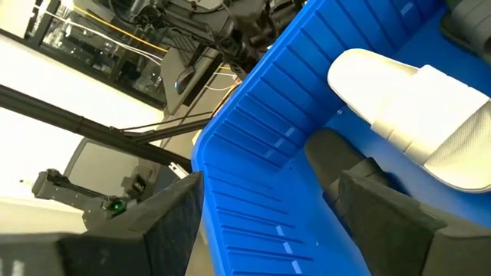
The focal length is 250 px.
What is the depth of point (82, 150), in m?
1.627
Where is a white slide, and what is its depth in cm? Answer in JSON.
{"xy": [422, 110], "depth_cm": 27.1}
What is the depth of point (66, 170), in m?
1.527
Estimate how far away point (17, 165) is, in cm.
250.2
